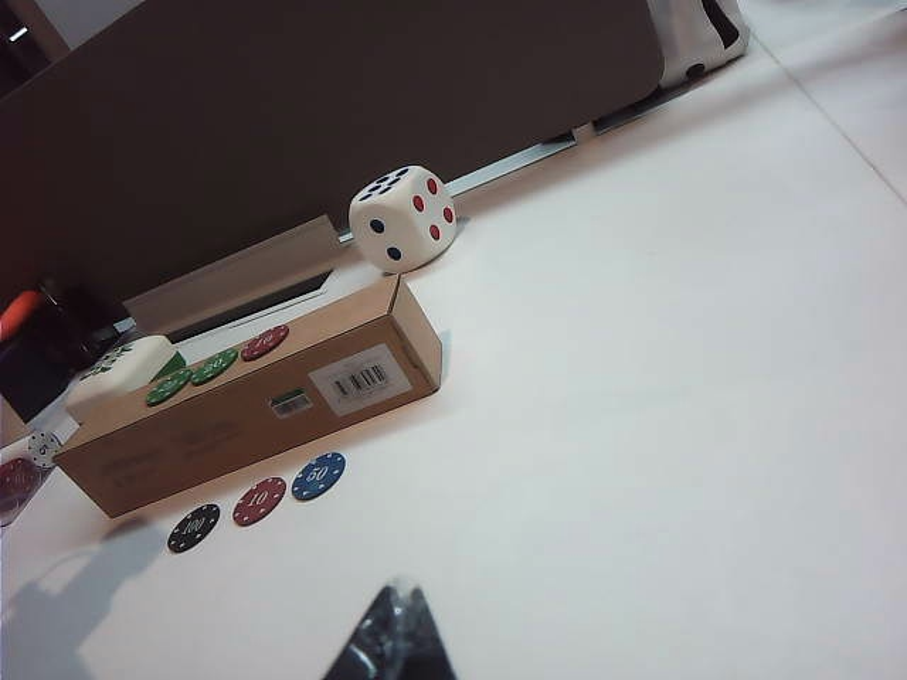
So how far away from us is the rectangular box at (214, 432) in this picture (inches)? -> 18.1 inches.
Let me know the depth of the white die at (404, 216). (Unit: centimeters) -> I'd estimate 61.5 centimeters.
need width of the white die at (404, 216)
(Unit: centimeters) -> That'd be about 10.9 centimeters.
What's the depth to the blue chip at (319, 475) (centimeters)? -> I'd say 41.6 centimeters.
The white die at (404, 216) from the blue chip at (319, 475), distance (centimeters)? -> About 28.8 centimeters apart.
